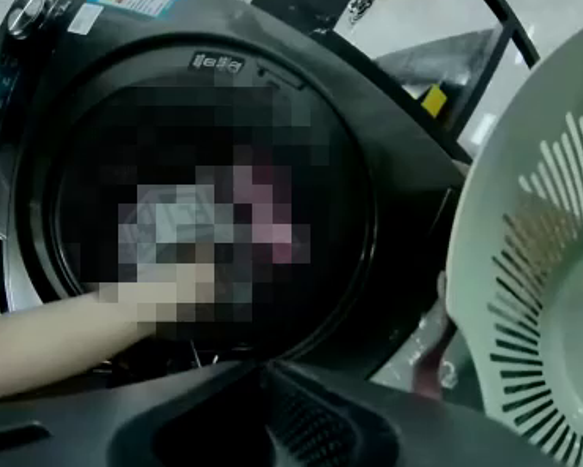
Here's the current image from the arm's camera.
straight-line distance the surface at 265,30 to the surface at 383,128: 18.8 centimeters
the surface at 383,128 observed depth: 29.6 centimeters
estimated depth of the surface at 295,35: 23.1 centimeters
